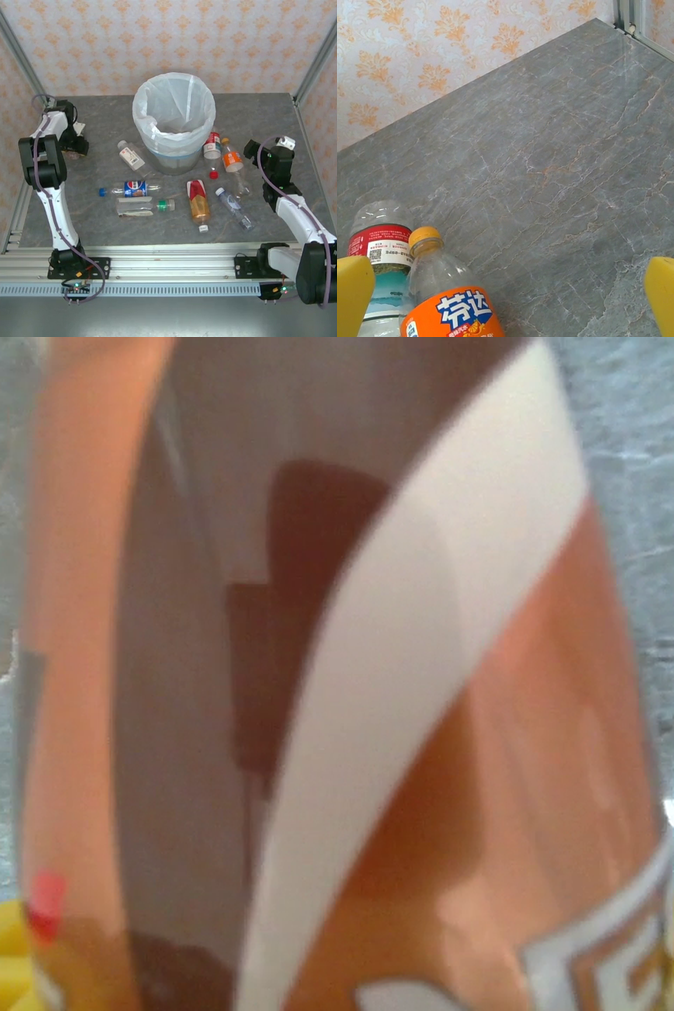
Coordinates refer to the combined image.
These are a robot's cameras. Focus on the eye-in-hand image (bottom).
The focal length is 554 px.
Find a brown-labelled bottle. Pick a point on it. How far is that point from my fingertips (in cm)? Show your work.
Where the fingertips would meet: pixel (369, 879), depth ≈ 9.4 cm
Brown-labelled bottle: pixel (383, 688), depth ≈ 5.7 cm
Forward = object depth - fingertip depth = 5.7 - 9.4 = -3.7 cm
Right of the fingertips ≈ 0.1 cm
Down from the fingertips ≈ -3.3 cm
Total distance = √(forward² + right² + down²) = √((-3.7)² + 0.1² + (-3.3)²) = 5.0 cm
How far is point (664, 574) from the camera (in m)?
0.07
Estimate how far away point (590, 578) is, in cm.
6.9
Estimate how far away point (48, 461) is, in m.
0.07
